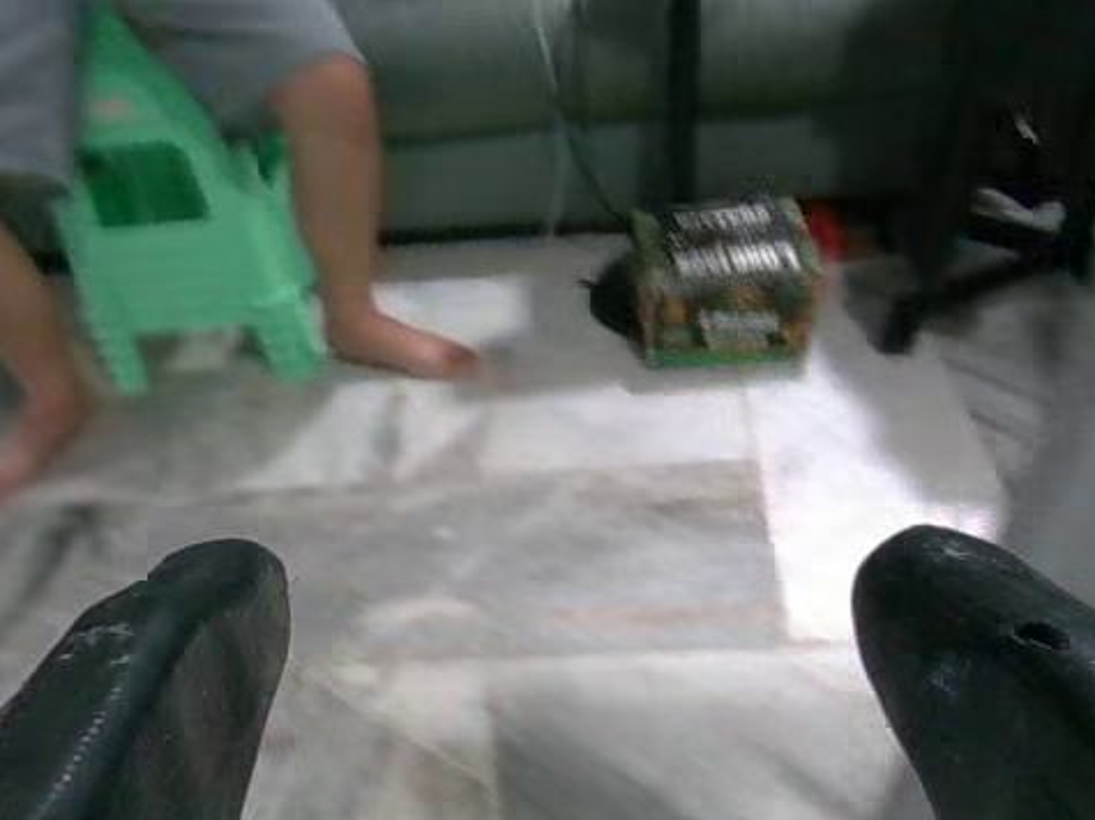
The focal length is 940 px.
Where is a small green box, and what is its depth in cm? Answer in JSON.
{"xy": [729, 268], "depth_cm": 119.5}
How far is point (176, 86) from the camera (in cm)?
113.1
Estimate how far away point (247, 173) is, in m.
1.225
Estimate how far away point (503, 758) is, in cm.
89.6
